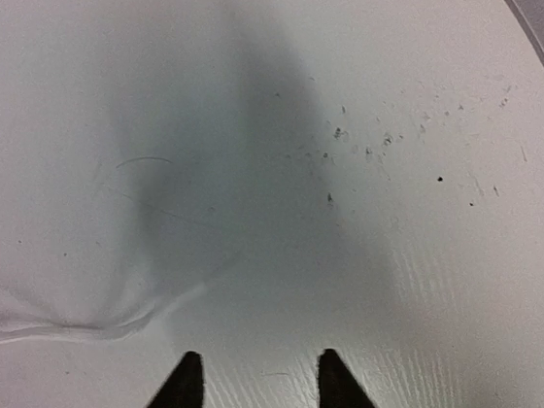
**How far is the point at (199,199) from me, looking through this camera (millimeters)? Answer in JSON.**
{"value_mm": 168}

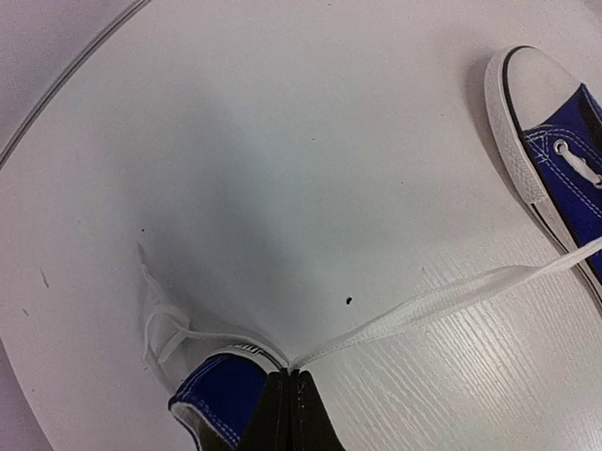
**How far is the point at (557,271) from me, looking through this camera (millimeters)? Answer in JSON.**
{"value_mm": 168}

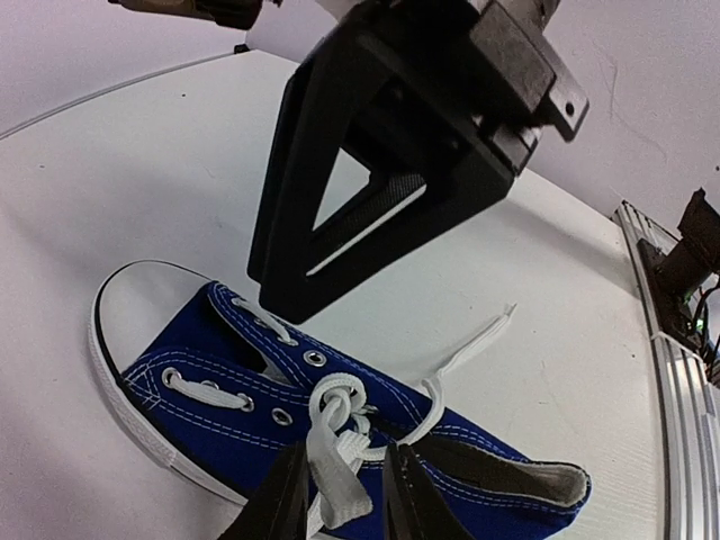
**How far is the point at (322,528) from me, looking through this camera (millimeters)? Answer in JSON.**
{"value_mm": 57}

